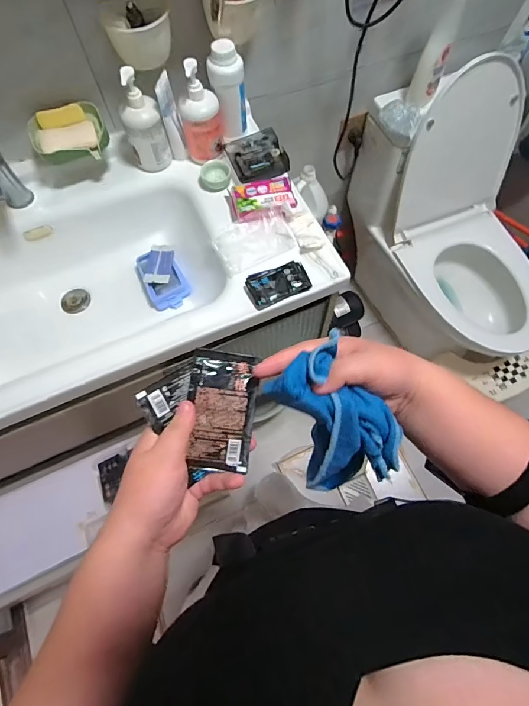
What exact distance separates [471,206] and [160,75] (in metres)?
0.976

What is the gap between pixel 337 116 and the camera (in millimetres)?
968

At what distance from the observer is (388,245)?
1176 millimetres

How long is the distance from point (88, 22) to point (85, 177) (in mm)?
269

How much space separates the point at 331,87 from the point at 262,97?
18.2cm

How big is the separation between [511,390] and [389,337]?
44.9cm

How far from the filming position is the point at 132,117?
709mm

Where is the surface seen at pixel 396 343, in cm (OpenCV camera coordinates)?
(52.1, -4.1, 153.2)

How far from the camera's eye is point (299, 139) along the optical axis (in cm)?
98.3

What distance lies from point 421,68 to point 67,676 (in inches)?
45.48

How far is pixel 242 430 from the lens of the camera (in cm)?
33.9

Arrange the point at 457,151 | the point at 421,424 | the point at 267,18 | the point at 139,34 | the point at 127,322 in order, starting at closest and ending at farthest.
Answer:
the point at 421,424 → the point at 139,34 → the point at 267,18 → the point at 127,322 → the point at 457,151

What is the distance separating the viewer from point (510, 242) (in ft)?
3.759

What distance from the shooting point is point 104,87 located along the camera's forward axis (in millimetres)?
722

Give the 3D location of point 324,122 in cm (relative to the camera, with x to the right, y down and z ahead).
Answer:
(15.6, -59.3, 97.4)

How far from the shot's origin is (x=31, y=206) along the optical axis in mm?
797

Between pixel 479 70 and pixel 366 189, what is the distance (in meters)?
0.384

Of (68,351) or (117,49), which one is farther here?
(68,351)

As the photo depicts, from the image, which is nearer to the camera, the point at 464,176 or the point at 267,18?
the point at 267,18

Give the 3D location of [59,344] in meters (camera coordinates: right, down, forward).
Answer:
(-0.438, -0.021, 0.862)

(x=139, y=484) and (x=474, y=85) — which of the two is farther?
(x=474, y=85)

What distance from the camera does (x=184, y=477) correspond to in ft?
1.028

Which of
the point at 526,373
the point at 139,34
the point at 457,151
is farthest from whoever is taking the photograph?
the point at 526,373
